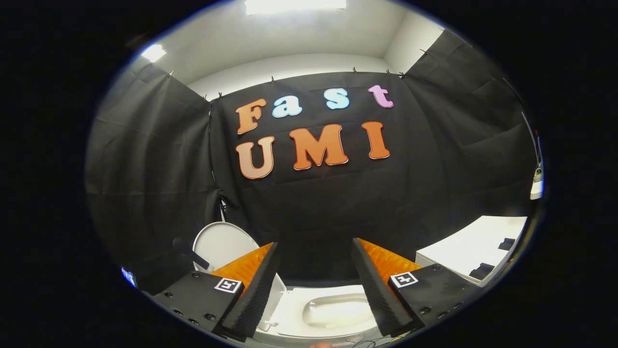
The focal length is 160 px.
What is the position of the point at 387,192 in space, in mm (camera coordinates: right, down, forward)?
(546, 102, 1078)

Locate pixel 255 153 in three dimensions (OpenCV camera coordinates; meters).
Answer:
(-0.459, -0.237, 1.158)

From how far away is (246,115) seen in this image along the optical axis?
1.181 m

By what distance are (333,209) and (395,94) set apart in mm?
1321

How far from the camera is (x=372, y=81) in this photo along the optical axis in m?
1.145

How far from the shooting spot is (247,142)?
1.167m

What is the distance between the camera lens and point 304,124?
1.128m

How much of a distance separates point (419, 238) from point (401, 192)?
503mm

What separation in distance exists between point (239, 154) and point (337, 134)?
801 mm

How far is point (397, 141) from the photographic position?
108.9 centimetres

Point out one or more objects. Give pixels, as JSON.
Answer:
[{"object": "round white plastic toilet lid", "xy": [220, 244]}, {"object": "white toilet bowl", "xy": [333, 312]}]

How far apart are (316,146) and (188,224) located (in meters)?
1.103

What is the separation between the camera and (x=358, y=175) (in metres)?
1.096

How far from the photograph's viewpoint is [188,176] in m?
0.870

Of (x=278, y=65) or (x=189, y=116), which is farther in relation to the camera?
(x=278, y=65)

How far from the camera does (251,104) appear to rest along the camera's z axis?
1.187 m

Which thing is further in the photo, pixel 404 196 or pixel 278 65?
pixel 278 65

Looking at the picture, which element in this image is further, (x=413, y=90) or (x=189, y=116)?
(x=413, y=90)
